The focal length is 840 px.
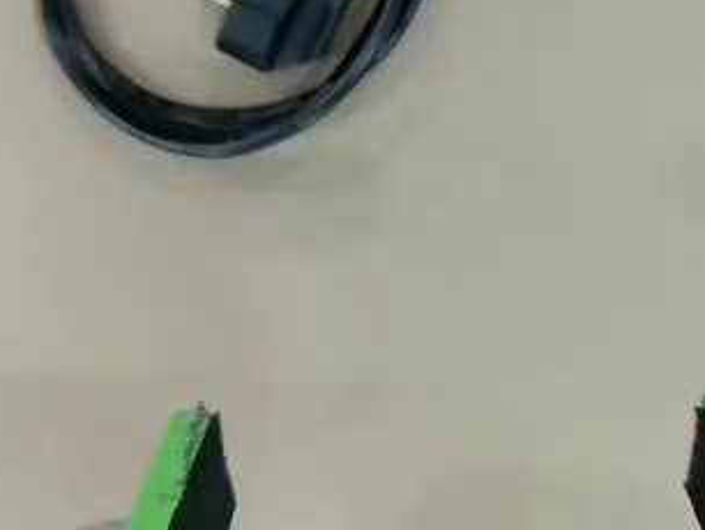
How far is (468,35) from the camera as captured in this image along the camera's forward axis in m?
0.292

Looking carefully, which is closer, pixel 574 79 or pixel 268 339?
pixel 574 79

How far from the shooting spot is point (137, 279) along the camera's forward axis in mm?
326

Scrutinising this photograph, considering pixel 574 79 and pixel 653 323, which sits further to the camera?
pixel 653 323

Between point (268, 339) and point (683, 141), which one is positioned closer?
point (683, 141)

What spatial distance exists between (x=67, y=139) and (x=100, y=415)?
0.381 feet

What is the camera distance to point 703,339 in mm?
314

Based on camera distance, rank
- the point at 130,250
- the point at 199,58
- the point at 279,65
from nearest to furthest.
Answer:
the point at 279,65
the point at 199,58
the point at 130,250

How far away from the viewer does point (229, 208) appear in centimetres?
31.5

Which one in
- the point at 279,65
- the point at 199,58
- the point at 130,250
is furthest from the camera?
the point at 130,250

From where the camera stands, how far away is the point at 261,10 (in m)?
0.267

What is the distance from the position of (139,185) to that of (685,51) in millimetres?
214

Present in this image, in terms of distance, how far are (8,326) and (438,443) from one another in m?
0.187

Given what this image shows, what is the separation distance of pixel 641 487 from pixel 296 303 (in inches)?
6.49

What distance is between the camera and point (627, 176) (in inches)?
11.81

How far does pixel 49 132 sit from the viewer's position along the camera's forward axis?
0.314 m

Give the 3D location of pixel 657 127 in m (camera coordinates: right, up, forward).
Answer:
(0.113, 0.051, 0.294)

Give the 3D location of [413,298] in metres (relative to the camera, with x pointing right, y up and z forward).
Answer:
(0.023, -0.013, 0.319)

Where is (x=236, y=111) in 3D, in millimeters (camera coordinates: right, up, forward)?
(-43, 56, 303)

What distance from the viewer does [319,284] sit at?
320 millimetres

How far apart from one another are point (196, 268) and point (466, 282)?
0.104m

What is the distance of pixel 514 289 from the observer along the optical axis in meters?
0.315

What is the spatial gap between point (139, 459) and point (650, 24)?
27.3cm
